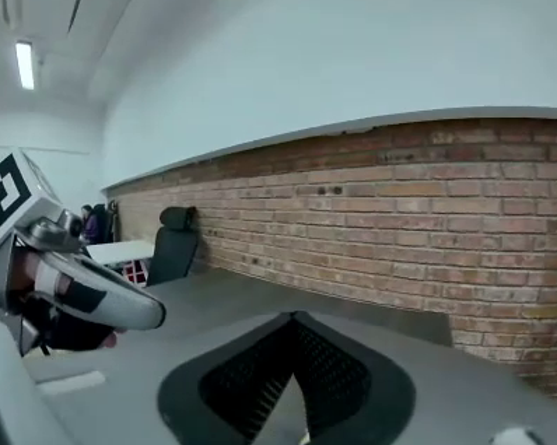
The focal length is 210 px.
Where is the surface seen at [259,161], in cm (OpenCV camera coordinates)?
(-9.9, -31.0, 105.4)

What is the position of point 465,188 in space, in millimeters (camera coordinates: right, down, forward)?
(604, -103, 533)

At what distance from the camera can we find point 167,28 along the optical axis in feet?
4.863

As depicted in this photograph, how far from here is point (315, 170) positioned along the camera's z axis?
2.842 ft

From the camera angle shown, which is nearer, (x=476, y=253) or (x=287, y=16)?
(x=476, y=253)

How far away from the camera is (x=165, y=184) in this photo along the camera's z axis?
5.681 ft

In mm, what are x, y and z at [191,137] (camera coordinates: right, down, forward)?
(-543, -510, 1199)

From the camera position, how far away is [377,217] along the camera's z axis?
2.382 feet

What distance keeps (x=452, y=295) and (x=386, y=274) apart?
0.808 ft

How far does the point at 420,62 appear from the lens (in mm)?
459

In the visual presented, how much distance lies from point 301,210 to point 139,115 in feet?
6.700

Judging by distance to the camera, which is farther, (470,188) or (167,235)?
(167,235)

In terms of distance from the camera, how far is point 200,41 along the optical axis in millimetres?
1123

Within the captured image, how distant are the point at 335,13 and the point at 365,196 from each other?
75.4cm

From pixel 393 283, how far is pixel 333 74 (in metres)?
0.793

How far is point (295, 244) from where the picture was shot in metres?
0.953

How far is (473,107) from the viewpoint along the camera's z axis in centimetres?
39.9

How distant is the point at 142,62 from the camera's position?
1859mm

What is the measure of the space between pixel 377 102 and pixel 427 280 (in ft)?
2.052

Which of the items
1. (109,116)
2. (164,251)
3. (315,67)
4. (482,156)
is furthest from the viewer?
(109,116)

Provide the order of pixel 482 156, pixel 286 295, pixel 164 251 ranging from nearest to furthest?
pixel 482 156 < pixel 286 295 < pixel 164 251

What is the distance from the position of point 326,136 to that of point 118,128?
2.978m

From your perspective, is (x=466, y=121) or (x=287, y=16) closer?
(x=466, y=121)
